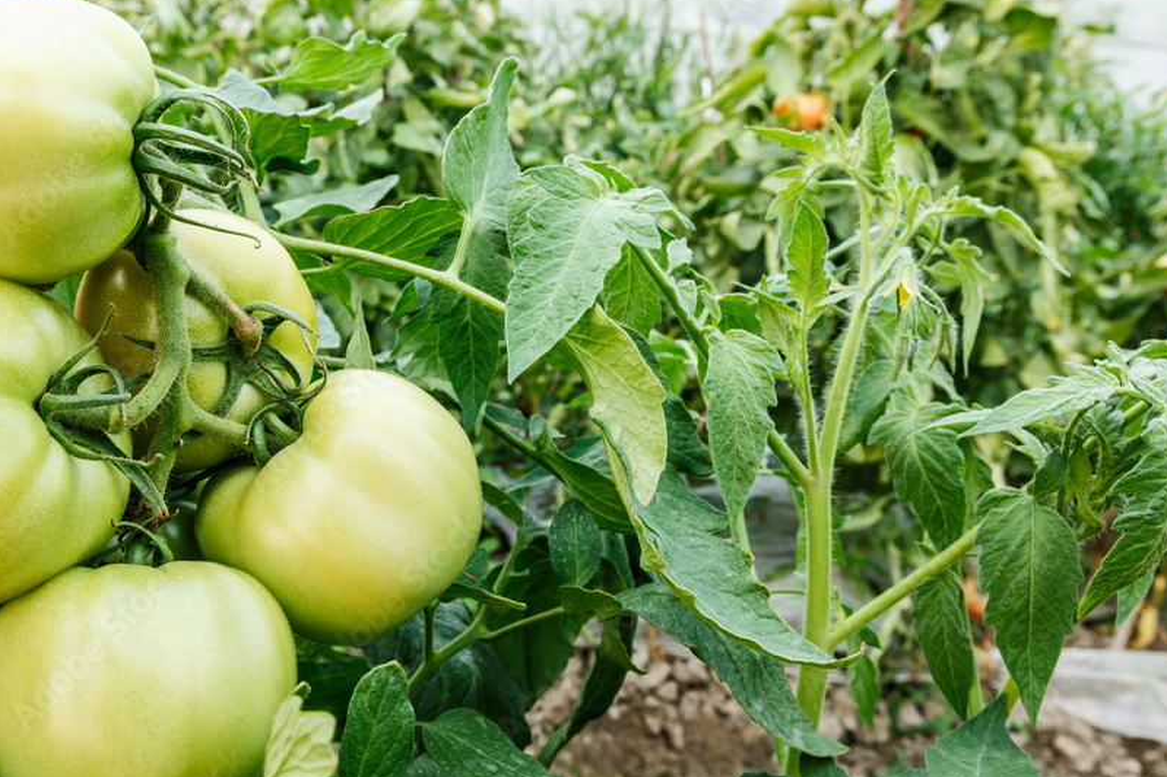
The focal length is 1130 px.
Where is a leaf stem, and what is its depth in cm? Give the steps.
Pixel: (389, 265)
Opposite edges: (269, 230), (503, 303)
Apparent span = √((503 - 269)² + (303 - 230)²) = 245 px
True span ≈ 7.1 cm
Depth = focal length × true span / apparent span = 1130 × 7.1 / 245 = 32.7 cm
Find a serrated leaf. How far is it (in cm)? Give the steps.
Pixel: (1028, 587)
Opposite edges: (1017, 491), (1034, 722)
Apparent span = √((1034 - 1017)² + (722 - 491)²) = 232 px
True span ≈ 6.6 cm
Depth = focal length × true span / apparent span = 1130 × 6.6 / 232 = 32.1 cm
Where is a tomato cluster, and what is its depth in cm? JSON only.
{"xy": [51, 503], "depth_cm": 25.8}
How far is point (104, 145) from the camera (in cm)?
25.6
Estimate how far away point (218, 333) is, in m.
0.295
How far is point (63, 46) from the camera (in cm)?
25.4
